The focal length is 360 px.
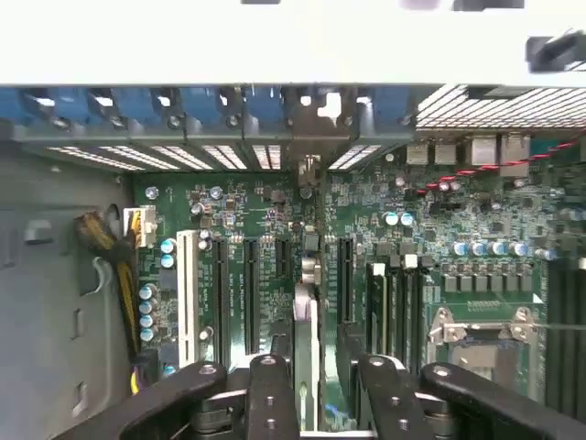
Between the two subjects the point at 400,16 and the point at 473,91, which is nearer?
the point at 400,16

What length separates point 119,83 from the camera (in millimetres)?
87

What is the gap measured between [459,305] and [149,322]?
0.205 meters

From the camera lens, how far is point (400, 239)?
240 mm

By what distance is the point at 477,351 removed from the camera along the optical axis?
9.55 inches

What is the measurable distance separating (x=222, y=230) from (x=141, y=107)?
0.416ft

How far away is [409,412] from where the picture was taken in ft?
0.254

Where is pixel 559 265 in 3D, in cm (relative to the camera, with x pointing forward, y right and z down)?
(24.1, 18.1, 2.8)

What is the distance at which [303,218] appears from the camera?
23.8 centimetres

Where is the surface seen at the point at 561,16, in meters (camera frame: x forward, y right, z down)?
(0.089, 0.067, -0.052)

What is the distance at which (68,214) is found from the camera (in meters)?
0.171

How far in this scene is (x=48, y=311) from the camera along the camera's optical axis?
6.19 inches

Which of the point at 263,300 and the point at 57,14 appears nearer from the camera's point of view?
the point at 57,14

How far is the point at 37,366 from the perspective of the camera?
0.493 ft

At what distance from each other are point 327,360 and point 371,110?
173 mm

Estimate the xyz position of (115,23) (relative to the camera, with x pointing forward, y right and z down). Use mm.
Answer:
(83, -41, -47)

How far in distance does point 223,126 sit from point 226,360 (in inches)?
6.60

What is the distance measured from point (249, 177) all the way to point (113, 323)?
0.401 feet

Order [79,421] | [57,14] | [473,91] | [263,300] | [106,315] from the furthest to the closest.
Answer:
[263,300] > [106,315] > [79,421] > [473,91] > [57,14]

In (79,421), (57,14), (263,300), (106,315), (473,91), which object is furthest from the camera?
(263,300)

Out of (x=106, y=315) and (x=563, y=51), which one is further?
(x=106, y=315)

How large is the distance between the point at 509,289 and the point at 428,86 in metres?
0.200

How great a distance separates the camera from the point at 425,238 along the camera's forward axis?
9.47 inches
